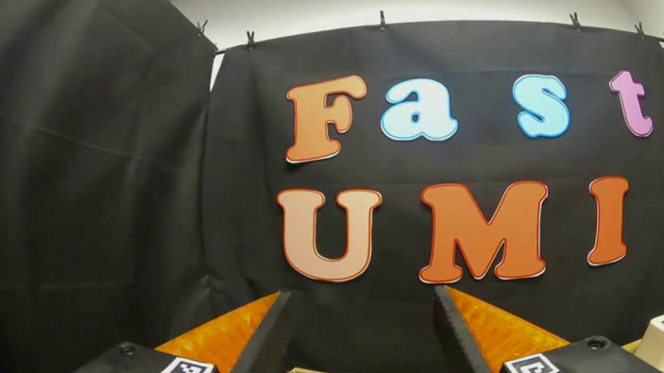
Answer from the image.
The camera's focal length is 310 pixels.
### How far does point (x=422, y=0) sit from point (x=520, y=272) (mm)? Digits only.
1677

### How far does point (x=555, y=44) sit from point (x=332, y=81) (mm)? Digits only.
728

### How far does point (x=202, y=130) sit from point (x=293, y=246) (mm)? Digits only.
516

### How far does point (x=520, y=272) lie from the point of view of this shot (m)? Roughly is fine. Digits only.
0.61

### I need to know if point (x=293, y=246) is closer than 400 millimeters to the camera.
No.

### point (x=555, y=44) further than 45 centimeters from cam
Yes.

